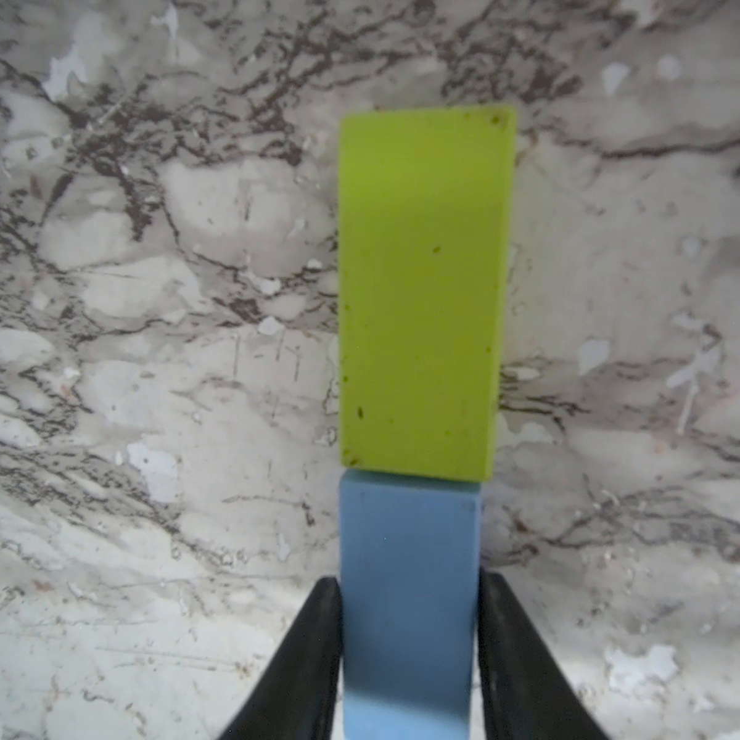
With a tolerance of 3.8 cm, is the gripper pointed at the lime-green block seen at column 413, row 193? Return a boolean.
False
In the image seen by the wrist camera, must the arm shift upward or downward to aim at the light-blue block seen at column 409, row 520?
Up
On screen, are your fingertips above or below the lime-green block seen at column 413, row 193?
Below
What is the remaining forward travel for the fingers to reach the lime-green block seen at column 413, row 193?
1.4 cm
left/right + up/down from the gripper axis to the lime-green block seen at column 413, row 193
0.2 cm to the right / 8.1 cm up
